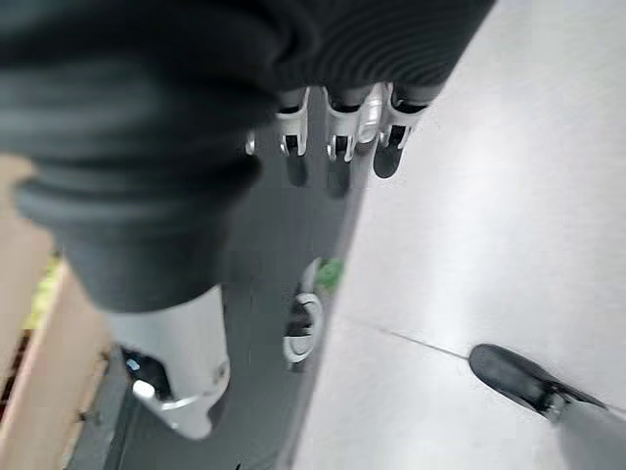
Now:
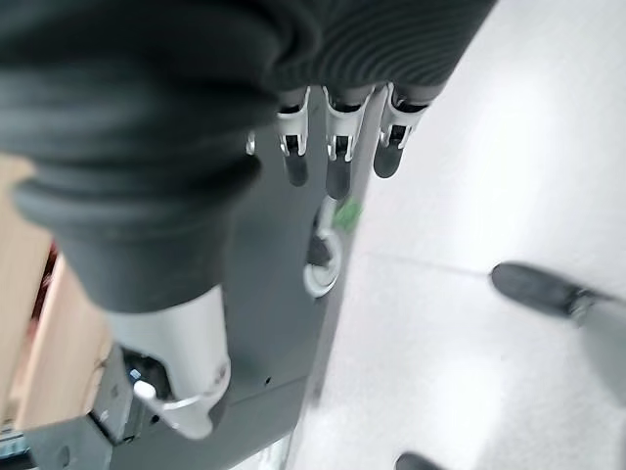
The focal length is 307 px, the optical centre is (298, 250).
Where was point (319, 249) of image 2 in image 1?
[299, 315]
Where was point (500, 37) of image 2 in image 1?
[489, 98]
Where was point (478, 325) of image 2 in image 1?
[453, 408]
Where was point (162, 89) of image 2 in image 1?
on the gripper
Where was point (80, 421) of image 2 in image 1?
out of view
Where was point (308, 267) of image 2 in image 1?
[287, 338]
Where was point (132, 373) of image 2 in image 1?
on the gripper
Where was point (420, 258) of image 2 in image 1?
[398, 330]
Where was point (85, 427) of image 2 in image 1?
out of view
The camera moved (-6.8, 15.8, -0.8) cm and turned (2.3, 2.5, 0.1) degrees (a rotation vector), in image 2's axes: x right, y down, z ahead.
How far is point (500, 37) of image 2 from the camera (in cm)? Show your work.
In image 1: (489, 98)
Lens distortion: small
Corrected for the turn = (489, 98) rotated by (-2.3, -2.5, -0.1) degrees = (467, 116)
Disparity in y = 116 - 37 = 79 px
Pixels from centre = 116 - 250 = -134 px
Depth = (focal length * move down - pixels from centre * move ahead) / disparity = (307 * 15.8 - (-134) * (-0.8)) / 79 = (4850.6 - 107.2) / 79 = 4743.4 / 79 = 60.0 cm
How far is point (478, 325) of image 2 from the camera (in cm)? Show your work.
In image 1: (453, 408)
Lens distortion: small
Corrected for the turn = (453, 408) rotated by (-2.3, -2.5, -0.1) degrees = (440, 420)
Disparity in y = 420 - 325 = 95 px
Pixels from centre = 420 - 250 = 170 px
Depth = (focal length * move down - pixels from centre * move ahead) / disparity = (307 * 15.8 - 170 * (-0.8)) / 95 = (4850.6 - (-136)) / 95 = 4986.6 / 95 = 52.5 cm
